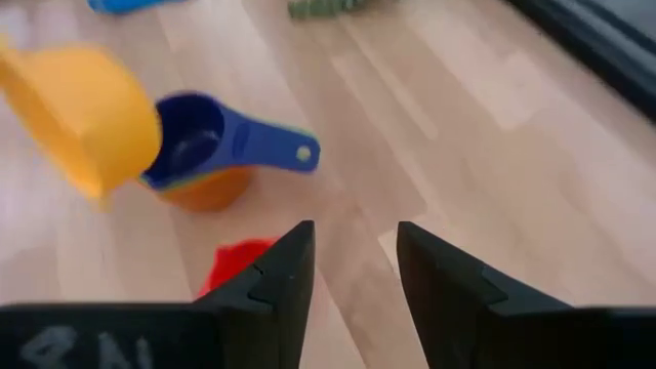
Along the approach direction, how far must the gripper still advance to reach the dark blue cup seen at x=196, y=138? 164 mm
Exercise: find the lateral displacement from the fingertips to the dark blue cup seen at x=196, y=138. 116 mm to the left
